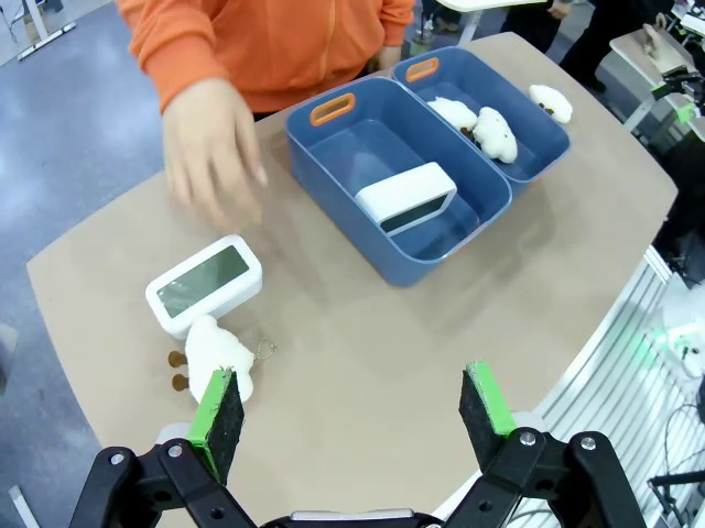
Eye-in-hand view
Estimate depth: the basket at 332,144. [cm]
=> 59.5 cm.
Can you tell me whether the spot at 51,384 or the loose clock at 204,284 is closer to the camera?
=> The loose clock at 204,284.
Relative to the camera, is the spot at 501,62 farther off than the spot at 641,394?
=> Yes.
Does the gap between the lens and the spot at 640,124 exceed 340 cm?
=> No.
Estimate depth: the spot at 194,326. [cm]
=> 41.5 cm.
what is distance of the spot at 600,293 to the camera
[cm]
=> 56.7 cm.
